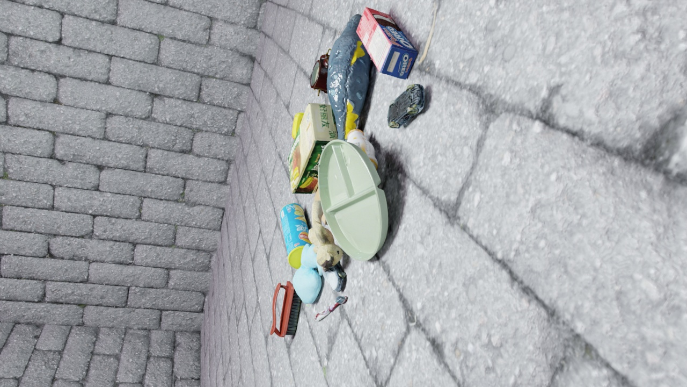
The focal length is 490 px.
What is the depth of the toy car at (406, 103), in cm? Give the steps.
Edge pixels: (424, 89), (388, 126)
Physical size across the line of sight: about 8.6 cm
Size in pixels = sqrt((424 - 388)^2 + (126 - 89)^2) = 52 px
Depth = focal length * physical size / size in pixels = 490 * 8.6 / 52 = 81.0 cm
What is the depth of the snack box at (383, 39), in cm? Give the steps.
Edge pixels: (362, 14), (409, 75)
Physical size across the line of sight: about 14.6 cm
Size in pixels = sqrt((409 - 362)^2 + (75 - 14)^2) = 77 px
Depth = focal length * physical size / size in pixels = 490 * 14.6 / 77 = 92.9 cm
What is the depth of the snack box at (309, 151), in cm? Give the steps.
Edge pixels: (319, 103), (306, 193)
Physical size across the line of sight: about 22.3 cm
Size in pixels = sqrt((319 - 306)^2 + (193 - 103)^2) = 91 px
Depth = focal length * physical size / size in pixels = 490 * 22.3 / 91 = 120.1 cm
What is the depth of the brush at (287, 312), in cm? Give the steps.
Edge pixels: (289, 281), (280, 336)
Physical size across the line of sight: about 14.9 cm
Size in pixels = sqrt((289 - 280)^2 + (336 - 281)^2) = 56 px
Depth = focal length * physical size / size in pixels = 490 * 14.9 / 56 = 130.4 cm
